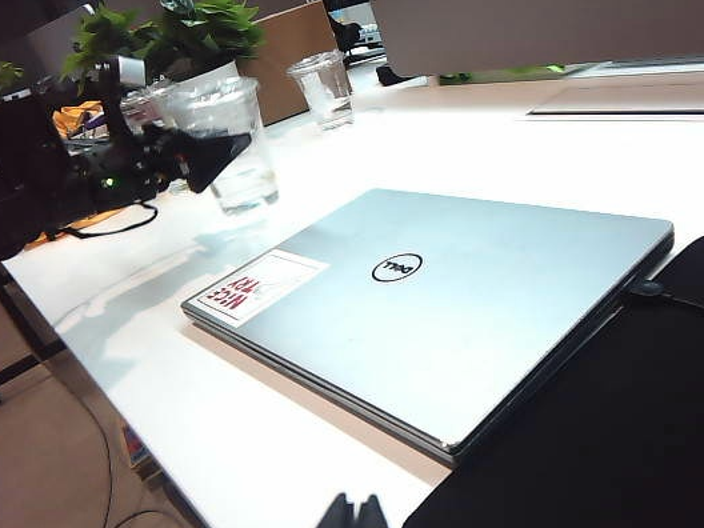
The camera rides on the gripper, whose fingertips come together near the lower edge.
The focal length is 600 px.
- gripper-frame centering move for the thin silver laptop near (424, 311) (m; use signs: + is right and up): 0.009, -0.139
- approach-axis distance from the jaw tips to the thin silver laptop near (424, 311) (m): 0.264
